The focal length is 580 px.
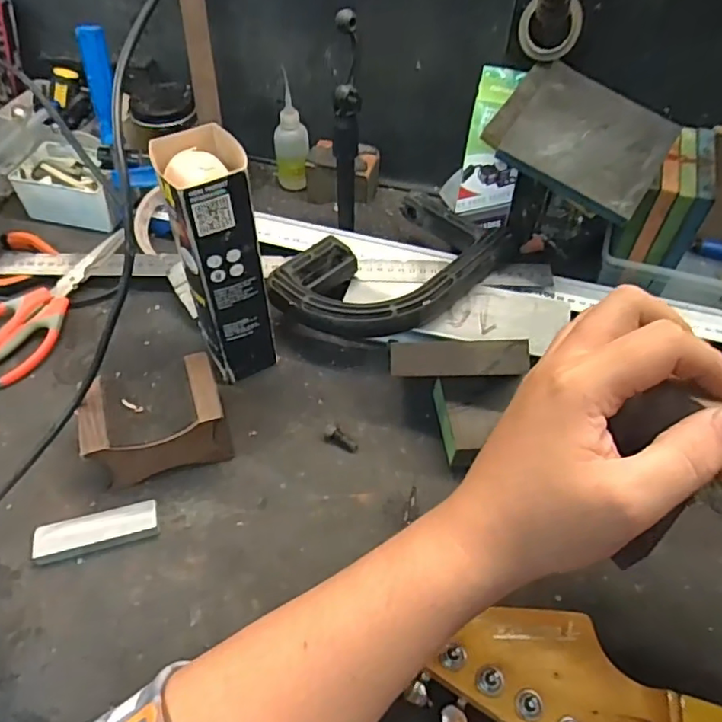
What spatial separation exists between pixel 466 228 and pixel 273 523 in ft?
1.025

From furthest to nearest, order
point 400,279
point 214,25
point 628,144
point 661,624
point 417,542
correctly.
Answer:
point 214,25
point 400,279
point 628,144
point 661,624
point 417,542

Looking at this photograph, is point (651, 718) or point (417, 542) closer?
point (417, 542)

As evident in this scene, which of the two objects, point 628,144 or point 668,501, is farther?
point 628,144

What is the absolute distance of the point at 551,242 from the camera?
23.01 inches

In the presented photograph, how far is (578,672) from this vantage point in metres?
0.336

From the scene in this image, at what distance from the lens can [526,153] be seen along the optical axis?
0.469 m

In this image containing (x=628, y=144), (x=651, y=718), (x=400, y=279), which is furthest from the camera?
(x=400, y=279)

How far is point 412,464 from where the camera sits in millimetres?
444

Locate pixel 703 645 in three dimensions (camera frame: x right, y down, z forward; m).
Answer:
(0.219, 0.182, 0.369)

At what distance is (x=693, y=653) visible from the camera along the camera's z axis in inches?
14.43

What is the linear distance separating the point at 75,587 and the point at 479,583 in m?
0.275

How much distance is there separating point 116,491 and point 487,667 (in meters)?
0.279

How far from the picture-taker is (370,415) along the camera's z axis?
1.554ft

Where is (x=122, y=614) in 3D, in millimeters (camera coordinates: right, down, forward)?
(-154, 165, 374)

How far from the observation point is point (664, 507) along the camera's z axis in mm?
234

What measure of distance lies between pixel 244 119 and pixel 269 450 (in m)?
0.398

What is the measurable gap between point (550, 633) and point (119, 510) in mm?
298

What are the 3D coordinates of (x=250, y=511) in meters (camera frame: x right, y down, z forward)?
(-0.081, 0.109, 0.420)

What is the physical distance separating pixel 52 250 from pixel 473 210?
422 mm

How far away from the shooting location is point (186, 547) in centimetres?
40.2

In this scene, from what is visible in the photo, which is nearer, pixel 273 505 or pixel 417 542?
pixel 417 542

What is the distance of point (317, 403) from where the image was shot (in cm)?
48.0
